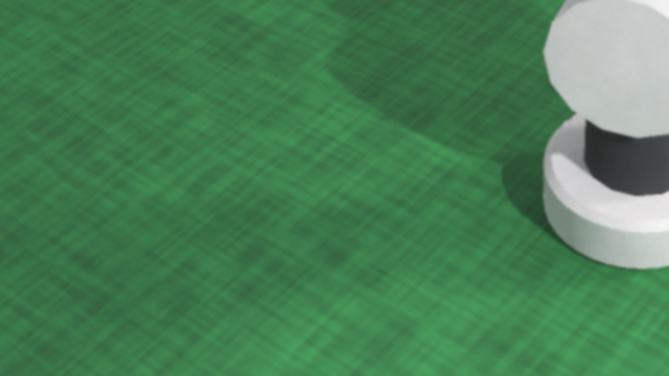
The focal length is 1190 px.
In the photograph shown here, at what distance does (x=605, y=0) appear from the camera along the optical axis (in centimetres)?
50.0

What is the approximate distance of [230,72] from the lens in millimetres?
753

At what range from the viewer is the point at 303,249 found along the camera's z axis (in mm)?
638

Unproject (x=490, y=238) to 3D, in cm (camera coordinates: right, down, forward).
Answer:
(8.2, 2.7, 62.6)

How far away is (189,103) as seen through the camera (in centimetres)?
73.6

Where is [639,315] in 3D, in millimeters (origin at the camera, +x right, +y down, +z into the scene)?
(151, 63, 576)

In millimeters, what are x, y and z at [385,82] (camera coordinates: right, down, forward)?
(31, -64, 729)

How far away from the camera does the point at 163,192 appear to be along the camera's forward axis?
2.240 ft

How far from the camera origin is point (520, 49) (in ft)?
2.413

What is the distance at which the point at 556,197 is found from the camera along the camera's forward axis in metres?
0.600

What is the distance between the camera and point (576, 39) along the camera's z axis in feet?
1.711

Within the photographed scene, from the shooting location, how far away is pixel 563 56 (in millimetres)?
531
